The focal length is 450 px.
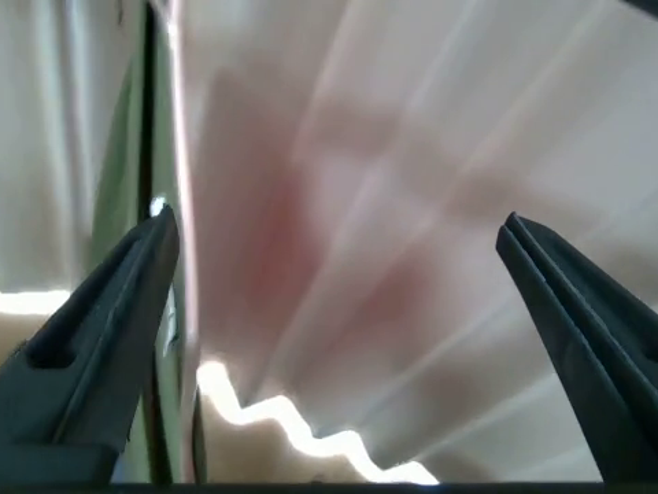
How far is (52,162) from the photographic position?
59.8 cm

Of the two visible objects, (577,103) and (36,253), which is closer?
(577,103)

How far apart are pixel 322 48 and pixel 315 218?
226 mm

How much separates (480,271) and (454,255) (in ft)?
0.14

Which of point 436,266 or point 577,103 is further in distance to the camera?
point 436,266

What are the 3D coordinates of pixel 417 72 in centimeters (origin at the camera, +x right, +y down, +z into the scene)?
(8.3, -16.4, 42.1)

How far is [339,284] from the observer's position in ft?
2.23

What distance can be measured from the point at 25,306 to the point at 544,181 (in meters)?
1.03

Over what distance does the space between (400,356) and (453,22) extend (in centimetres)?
55.4

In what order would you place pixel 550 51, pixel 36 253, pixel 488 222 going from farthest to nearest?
pixel 36 253 > pixel 488 222 > pixel 550 51

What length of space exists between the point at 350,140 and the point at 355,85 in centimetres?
6.5

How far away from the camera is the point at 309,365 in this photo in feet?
2.88

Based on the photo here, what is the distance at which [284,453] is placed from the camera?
0.99 meters

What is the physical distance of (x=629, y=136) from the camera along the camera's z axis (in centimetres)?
42.8

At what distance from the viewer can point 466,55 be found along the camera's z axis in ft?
1.32

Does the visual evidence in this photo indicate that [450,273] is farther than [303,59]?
Yes

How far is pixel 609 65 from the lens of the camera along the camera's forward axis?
15.18 inches

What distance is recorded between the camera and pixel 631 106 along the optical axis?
0.41 m

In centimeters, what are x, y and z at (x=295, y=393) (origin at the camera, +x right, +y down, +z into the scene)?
(-7.5, 32.6, 98.6)

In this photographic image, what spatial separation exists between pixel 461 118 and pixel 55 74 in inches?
17.80

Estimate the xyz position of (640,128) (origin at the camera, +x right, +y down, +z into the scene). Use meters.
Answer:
(0.288, -0.110, 0.420)

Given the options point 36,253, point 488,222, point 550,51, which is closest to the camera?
point 550,51

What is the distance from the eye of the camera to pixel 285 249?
644 millimetres
